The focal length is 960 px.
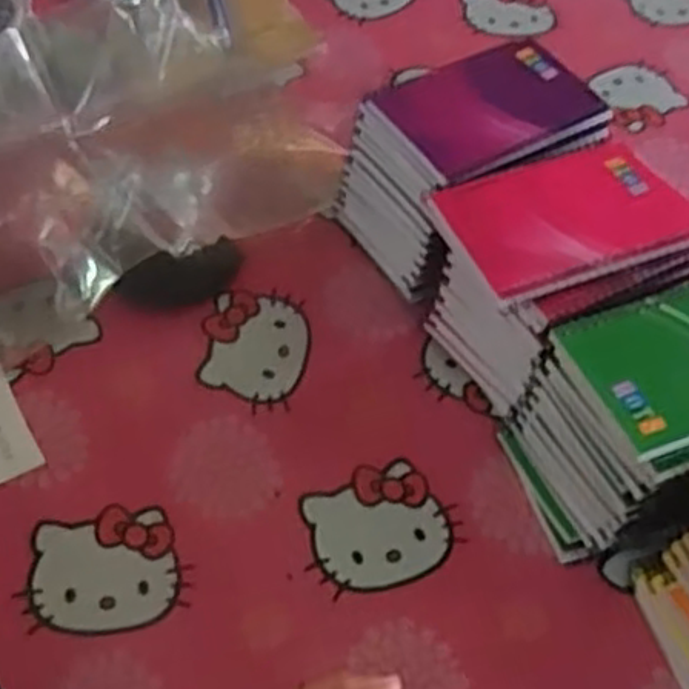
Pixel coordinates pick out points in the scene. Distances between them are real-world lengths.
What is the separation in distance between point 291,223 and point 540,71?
0.191 metres

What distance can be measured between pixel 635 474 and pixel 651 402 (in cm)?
3.6

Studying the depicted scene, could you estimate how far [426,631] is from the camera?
0.511 metres

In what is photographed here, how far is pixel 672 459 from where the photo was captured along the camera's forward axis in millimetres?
456

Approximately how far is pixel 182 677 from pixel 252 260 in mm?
278

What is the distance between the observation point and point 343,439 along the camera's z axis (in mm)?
579

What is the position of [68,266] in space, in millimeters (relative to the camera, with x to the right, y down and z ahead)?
(-183, -51, 628)

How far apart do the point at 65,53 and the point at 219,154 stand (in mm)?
159

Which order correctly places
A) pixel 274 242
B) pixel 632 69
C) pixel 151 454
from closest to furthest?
pixel 151 454 < pixel 274 242 < pixel 632 69

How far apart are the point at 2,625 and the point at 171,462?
0.420 ft

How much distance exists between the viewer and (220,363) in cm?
60.3

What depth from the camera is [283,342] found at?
2.034 feet

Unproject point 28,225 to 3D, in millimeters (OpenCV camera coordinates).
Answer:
(-226, -85, 676)

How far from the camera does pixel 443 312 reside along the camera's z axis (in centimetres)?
60.7

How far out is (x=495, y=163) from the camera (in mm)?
563

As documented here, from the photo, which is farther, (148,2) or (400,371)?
(148,2)

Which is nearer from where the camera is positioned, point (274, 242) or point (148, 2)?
point (274, 242)

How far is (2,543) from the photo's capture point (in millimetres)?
521

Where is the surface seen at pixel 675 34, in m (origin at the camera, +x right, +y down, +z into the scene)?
(0.290, -0.271, 0.854)

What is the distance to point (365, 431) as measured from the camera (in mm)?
584

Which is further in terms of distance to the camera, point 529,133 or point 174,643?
point 529,133

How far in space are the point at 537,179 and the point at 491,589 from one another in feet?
0.767

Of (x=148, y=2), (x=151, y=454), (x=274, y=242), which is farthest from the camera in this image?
(x=148, y=2)
